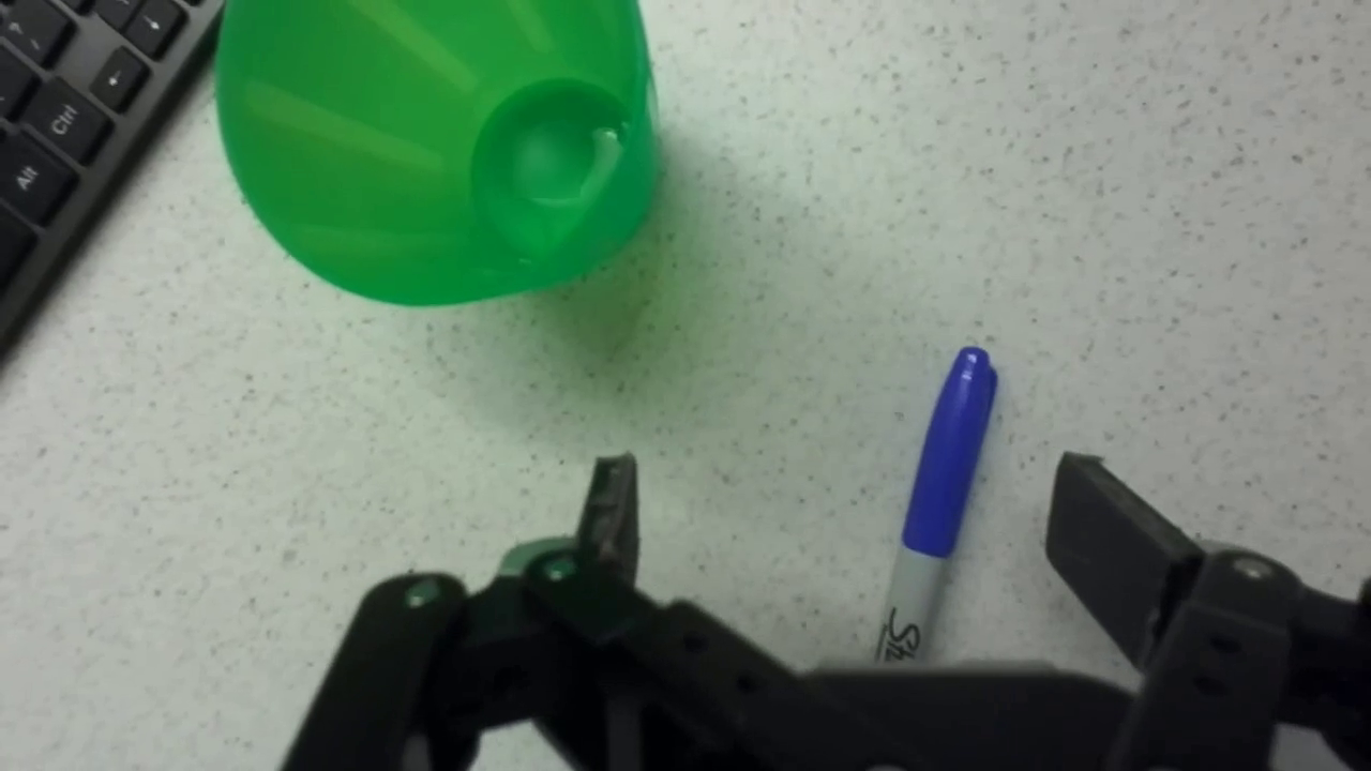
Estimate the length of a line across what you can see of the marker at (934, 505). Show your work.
Physical size ≈ 1.3 cm
Edges: (910, 499), (962, 513)
Size in pixels = √((962 − 910)² + (513 − 499)²) = 54 px
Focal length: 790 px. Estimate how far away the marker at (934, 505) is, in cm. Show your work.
Depth = focal length × physical size ÷ size in pixels = 790 × 1.3 ÷ 54 = 19.0 cm
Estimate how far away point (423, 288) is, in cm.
14.6
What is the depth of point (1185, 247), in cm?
19.1
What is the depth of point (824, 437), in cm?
20.7
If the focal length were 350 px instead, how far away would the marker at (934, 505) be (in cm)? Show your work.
Depth = focal length × physical size ÷ size in pixels = 350 × 1.3 ÷ 54 = 8.4 cm
